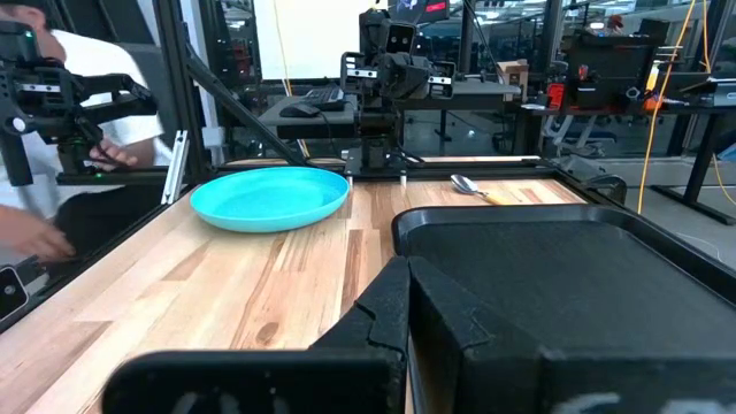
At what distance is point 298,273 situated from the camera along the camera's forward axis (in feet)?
1.45

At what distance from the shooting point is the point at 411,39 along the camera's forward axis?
57.5 cm

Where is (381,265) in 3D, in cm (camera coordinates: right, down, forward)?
(0.7, 7.2, 46.1)

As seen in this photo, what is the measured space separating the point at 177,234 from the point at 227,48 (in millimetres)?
3397

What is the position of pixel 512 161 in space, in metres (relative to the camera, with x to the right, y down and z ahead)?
(0.306, -0.101, 0.835)

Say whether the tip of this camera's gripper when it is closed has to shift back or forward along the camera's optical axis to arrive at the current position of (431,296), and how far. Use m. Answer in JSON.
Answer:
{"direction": "back", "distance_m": 0.030}

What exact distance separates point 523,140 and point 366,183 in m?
2.23

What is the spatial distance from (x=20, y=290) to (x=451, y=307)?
48.1 centimetres

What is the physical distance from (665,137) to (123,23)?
4.63m

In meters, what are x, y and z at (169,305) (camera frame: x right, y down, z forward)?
(-0.215, 0.103, 0.389)

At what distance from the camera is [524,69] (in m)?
2.57

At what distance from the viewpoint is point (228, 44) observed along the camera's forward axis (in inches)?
133.48

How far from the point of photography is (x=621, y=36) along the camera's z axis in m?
2.00

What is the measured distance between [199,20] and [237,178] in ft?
10.63

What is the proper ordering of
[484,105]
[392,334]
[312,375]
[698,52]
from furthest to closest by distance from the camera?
[698,52] > [484,105] > [392,334] > [312,375]

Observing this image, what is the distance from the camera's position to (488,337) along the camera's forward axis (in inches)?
2.43

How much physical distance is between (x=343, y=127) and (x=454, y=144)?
2.92 m

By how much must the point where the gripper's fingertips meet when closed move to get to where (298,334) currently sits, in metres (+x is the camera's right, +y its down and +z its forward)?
(-0.082, 0.100, 0.238)

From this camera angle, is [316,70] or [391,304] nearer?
[391,304]

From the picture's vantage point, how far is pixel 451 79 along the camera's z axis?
0.59 metres

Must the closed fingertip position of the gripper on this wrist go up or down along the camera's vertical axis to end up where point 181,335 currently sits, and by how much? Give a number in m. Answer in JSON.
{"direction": "down", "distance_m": 0.102}

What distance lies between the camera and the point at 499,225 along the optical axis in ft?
1.83

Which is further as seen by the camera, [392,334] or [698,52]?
[698,52]

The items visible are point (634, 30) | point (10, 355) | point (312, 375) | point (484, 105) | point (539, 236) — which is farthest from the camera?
point (634, 30)

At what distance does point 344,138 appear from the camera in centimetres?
107.5

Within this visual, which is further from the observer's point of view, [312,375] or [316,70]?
[316,70]

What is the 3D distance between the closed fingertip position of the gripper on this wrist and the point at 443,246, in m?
0.40
